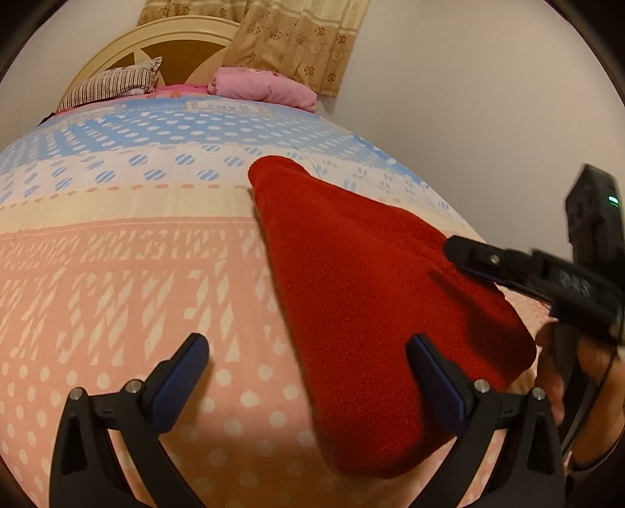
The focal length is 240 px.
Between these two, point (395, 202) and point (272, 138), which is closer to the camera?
point (395, 202)

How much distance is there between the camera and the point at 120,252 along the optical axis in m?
0.147

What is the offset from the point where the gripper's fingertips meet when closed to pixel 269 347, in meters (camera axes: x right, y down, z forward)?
(-0.021, 0.013, 0.006)

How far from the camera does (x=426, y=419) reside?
0.076 m

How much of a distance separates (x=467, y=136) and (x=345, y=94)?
3.385 feet

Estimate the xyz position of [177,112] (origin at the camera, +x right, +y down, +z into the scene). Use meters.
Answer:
(-0.373, -0.452, 0.516)

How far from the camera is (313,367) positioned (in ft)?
0.374

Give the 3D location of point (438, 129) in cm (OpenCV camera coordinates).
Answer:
(82.1, -84.9, 112.3)

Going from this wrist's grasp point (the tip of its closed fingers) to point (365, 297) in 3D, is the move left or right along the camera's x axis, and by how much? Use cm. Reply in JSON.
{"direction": "right", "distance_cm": 3.1}

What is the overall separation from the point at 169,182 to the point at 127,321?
0.186 m

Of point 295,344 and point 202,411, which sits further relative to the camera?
point 295,344

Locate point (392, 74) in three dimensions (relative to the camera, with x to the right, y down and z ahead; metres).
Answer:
(0.656, -1.457, 1.275)

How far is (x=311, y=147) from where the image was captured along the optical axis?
484 mm

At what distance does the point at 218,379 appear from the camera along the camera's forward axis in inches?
4.35

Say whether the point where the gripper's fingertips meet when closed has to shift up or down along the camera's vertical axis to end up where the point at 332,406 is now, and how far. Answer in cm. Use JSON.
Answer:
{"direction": "down", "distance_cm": 3.0}

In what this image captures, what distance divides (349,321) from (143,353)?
11.5 centimetres

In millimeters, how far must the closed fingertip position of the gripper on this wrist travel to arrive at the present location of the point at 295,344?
19

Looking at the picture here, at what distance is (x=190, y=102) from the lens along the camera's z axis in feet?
2.162

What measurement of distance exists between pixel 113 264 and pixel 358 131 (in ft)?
6.694

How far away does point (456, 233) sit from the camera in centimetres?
40.9

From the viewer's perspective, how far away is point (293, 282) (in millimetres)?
143

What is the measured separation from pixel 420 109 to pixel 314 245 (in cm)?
165.3

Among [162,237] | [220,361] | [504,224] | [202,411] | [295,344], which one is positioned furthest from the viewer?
[504,224]

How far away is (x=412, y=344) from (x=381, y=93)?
1.988m

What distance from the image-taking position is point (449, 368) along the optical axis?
0.075m

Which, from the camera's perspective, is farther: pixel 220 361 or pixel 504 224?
pixel 504 224

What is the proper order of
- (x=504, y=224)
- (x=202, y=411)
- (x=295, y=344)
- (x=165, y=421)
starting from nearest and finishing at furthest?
1. (x=165, y=421)
2. (x=202, y=411)
3. (x=295, y=344)
4. (x=504, y=224)
